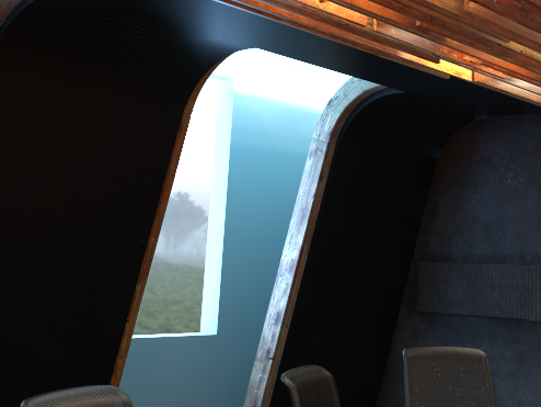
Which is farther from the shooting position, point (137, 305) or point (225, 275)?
point (225, 275)

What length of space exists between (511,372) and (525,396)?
22 cm

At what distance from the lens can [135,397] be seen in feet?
26.2

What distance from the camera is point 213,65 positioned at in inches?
255

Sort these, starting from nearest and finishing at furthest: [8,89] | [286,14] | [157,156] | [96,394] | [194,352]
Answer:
1. [96,394]
2. [286,14]
3. [8,89]
4. [157,156]
5. [194,352]

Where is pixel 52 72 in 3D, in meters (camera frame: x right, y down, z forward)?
(-1.30, -0.78, 5.77)

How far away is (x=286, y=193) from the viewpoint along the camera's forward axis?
30.6 feet

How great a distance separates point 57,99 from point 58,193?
60 cm

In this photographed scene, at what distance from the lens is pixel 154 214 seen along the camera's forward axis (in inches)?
264

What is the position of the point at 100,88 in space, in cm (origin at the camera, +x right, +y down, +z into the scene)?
(-107, -72, 606)

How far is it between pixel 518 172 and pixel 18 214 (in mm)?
4540

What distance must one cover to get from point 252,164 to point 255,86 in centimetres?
72

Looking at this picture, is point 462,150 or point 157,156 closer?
point 157,156

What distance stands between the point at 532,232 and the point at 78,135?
167 inches

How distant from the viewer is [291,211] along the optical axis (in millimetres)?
9388

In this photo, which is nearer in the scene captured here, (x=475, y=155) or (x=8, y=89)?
(x=8, y=89)

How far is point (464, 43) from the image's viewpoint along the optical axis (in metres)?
5.21

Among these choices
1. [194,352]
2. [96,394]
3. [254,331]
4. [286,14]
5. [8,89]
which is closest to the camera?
[96,394]

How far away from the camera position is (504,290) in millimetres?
8547

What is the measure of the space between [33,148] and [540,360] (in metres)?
4.72

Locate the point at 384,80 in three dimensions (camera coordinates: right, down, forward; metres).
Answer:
(0.85, -0.90, 7.10)

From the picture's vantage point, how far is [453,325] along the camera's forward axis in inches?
350

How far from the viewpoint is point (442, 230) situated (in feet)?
29.6
